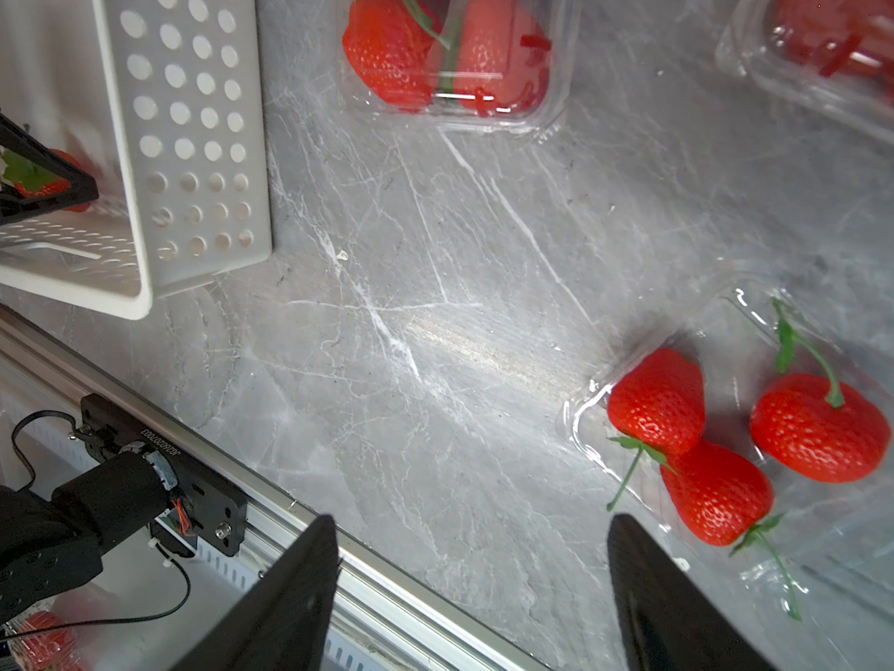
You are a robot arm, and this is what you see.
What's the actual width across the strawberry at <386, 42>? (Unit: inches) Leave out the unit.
1.3
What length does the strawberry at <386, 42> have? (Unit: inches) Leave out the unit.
1.9
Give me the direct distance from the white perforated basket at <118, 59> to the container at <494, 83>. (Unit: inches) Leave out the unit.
5.9
